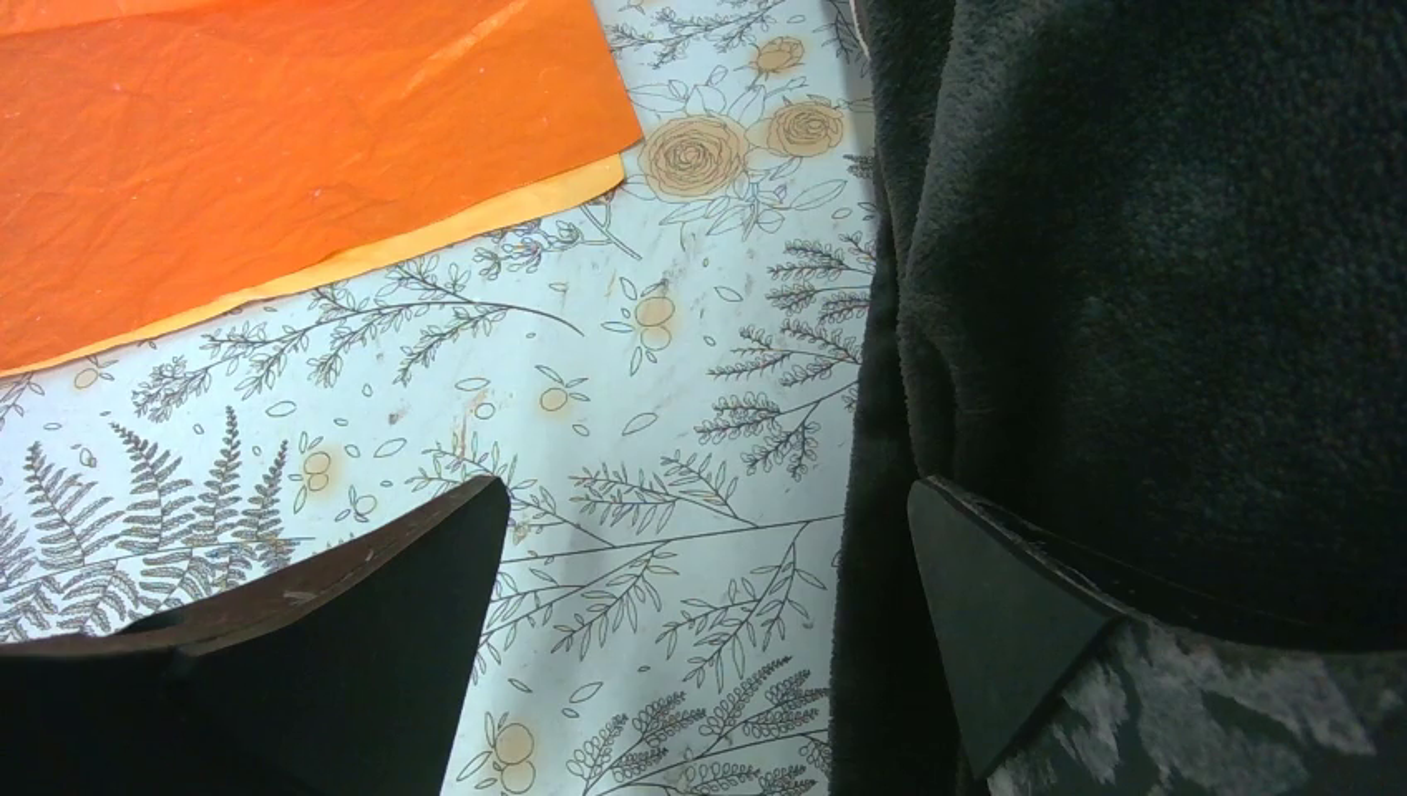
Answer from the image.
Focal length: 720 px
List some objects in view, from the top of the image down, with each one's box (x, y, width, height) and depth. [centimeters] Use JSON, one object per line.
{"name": "orange paper sheet", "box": [0, 0, 639, 371], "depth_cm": 28.9}
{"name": "orange paper sheet", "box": [0, 156, 624, 220], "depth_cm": 25.6}

